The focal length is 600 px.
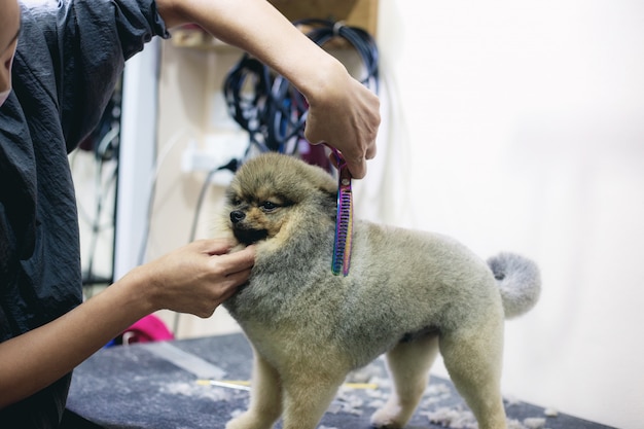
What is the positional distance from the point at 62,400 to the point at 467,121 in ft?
2.72

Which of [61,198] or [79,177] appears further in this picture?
[79,177]

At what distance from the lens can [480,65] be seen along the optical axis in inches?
43.9

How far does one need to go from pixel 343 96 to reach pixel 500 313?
14.4 inches

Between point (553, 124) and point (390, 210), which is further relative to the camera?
point (390, 210)

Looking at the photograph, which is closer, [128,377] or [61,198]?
[61,198]

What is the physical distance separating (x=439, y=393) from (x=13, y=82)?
859mm

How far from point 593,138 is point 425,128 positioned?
33 cm

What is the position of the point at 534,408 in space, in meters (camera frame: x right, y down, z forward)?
(0.37, 0.34, 1.05)

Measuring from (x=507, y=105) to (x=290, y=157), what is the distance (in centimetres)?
52

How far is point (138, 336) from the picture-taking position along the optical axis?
4.95 ft

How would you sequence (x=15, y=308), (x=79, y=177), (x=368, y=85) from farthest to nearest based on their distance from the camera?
(x=79, y=177) → (x=368, y=85) → (x=15, y=308)

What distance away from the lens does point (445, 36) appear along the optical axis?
117 centimetres

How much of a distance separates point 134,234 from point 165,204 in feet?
0.42

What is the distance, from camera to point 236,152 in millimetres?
1750

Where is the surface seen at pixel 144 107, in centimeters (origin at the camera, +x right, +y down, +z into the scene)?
(-52, -32, 177)

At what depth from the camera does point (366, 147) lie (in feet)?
2.43

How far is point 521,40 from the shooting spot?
1.06 meters

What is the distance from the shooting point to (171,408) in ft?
3.18

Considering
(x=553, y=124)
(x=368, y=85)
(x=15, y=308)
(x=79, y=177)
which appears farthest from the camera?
(x=79, y=177)

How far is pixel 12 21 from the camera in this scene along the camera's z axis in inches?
21.9

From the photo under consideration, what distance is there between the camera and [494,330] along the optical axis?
79 centimetres

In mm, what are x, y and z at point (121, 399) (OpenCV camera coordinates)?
(-333, 308, 998)
